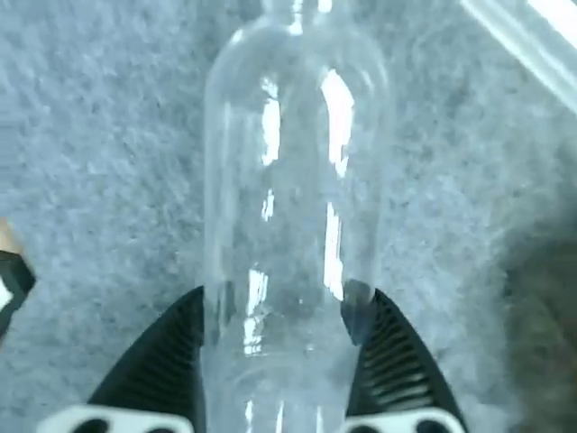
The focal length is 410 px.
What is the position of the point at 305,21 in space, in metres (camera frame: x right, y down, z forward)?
(0.001, -0.048, 0.100)

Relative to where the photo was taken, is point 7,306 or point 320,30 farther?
point 7,306

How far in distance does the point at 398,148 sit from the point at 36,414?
161 millimetres

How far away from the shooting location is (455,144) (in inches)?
4.53

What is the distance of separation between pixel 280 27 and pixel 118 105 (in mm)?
50

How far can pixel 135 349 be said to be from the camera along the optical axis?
0.091m

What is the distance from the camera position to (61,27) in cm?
10.6

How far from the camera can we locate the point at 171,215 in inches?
4.88

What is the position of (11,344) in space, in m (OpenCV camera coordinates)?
(-0.100, 0.044, 0.140)

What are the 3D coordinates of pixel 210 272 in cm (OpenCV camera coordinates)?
(-2.7, 1.7, 12.5)

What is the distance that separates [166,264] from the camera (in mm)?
130

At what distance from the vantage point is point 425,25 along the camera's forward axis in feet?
0.342

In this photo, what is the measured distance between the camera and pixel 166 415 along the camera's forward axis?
0.078 meters

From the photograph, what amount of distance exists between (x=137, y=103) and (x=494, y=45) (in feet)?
0.316

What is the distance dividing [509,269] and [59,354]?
0.503 feet

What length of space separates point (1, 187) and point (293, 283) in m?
0.092

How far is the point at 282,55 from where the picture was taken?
0.101m

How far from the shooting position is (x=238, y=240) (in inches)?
4.64

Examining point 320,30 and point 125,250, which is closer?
point 320,30

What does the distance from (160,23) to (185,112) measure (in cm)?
2.3

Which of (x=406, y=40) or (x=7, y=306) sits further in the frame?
(x=7, y=306)
